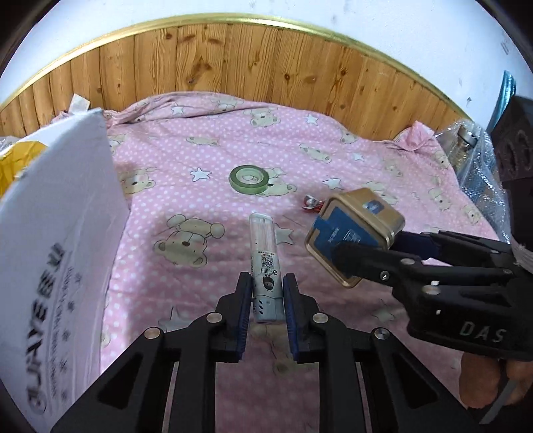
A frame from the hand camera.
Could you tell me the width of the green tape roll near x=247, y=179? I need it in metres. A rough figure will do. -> 0.05
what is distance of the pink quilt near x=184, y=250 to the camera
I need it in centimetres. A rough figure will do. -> 17
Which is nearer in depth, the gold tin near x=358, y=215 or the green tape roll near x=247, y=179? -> gold tin
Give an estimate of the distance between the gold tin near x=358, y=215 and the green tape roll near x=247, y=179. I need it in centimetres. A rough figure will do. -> 16
